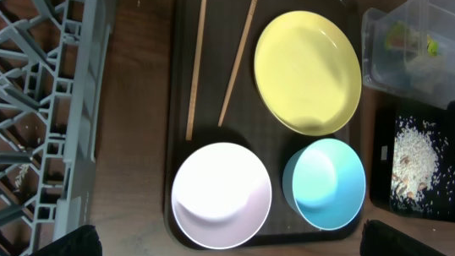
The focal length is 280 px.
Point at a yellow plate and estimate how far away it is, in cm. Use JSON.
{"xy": [307, 72], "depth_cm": 41.5}
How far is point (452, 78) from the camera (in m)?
0.404
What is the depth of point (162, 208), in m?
0.335
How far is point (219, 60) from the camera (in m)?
0.371
